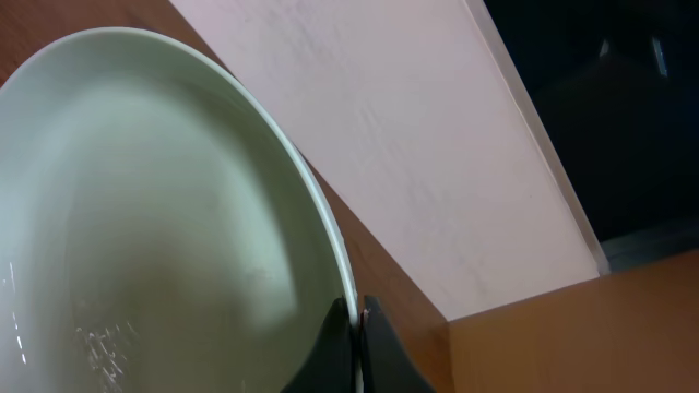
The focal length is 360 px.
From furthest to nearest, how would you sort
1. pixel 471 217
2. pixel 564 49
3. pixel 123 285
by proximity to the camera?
pixel 471 217 → pixel 564 49 → pixel 123 285

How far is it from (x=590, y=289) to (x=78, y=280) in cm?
88.2

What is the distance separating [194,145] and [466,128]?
0.545m

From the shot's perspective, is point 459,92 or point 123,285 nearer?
point 123,285

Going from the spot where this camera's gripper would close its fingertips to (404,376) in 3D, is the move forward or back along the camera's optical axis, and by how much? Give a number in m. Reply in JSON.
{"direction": "back", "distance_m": 0.038}

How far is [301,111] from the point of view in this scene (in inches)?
24.27

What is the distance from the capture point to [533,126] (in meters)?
0.592

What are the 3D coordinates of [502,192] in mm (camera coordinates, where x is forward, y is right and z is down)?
(672, 298, -4)

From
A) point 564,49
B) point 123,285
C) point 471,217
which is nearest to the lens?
point 123,285

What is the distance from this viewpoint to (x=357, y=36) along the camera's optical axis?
0.530m

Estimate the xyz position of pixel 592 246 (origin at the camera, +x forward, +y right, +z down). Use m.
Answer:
(0.720, 0.504, 0.105)

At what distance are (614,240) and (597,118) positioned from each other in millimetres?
292

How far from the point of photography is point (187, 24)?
54.3 centimetres

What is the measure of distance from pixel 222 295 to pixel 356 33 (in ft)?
1.592

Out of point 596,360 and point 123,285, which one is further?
point 596,360

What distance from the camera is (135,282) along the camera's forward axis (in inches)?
5.94

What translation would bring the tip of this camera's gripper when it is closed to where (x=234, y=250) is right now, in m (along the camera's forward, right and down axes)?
(0.038, -0.042, -0.014)

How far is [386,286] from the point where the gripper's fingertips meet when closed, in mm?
642

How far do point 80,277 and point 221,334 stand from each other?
7.6 cm

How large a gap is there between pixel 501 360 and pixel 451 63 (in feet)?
2.027

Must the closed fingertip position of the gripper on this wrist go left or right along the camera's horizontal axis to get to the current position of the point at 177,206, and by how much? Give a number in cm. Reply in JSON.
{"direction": "left", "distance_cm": 6.7}

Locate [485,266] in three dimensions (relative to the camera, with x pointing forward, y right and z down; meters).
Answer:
(0.786, 0.309, 0.160)

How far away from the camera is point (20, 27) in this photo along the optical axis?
1.085ft

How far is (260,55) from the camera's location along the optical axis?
562 mm

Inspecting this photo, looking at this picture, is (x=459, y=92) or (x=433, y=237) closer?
(x=459, y=92)

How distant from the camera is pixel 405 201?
27.95 inches

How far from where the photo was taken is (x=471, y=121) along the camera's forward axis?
1.952ft
